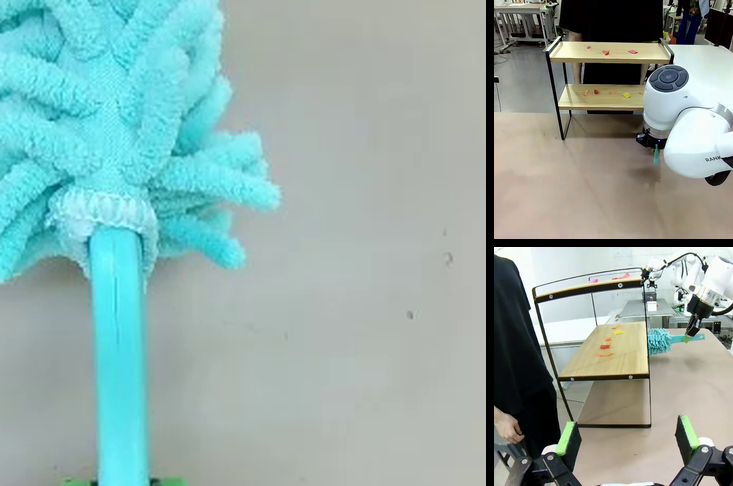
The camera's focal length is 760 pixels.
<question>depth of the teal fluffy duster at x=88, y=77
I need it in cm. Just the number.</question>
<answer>13.4</answer>
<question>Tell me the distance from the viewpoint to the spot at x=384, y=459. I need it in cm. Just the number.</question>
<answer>26.3</answer>
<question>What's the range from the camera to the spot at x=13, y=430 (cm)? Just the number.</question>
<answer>23.6</answer>
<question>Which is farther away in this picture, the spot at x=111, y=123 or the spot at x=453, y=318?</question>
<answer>spot at x=453, y=318</answer>
